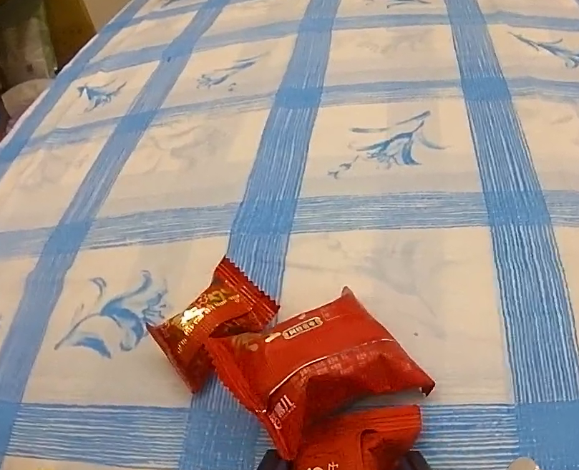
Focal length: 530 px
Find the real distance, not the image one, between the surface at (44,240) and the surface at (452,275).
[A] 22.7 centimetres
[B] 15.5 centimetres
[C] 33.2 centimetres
[A]
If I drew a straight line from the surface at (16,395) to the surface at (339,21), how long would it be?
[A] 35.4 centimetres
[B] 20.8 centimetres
[A]
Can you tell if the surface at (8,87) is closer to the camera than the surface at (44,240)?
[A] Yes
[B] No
[B]
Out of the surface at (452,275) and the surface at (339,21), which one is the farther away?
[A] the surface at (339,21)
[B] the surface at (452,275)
[A]
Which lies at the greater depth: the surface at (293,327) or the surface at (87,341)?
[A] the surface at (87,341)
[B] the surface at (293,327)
[A]
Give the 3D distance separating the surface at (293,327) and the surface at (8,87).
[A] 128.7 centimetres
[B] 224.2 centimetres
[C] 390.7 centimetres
[A]
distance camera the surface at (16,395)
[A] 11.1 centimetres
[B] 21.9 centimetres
[B]
